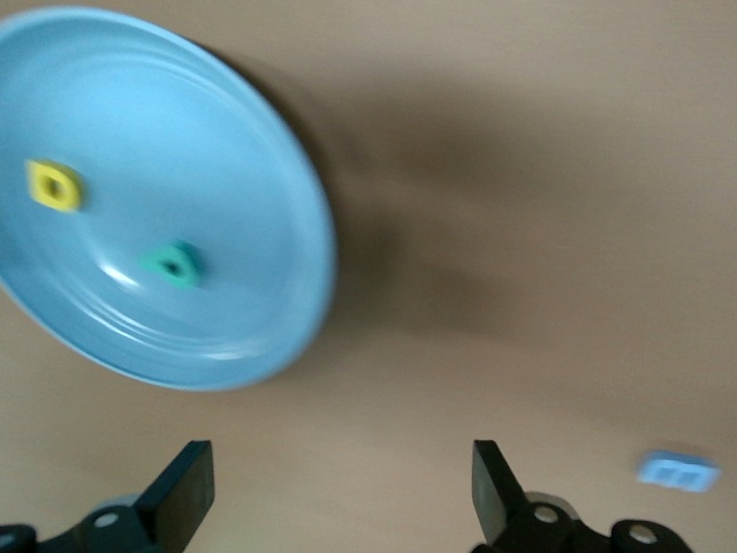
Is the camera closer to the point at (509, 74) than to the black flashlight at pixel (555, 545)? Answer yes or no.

Not in the image

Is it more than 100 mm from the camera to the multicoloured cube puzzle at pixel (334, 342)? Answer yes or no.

Not in the image

In this photo, does the blue plate at pixel (265, 195) lie less than 360 mm from the point the shot was taken from? Answer yes or no.

Yes

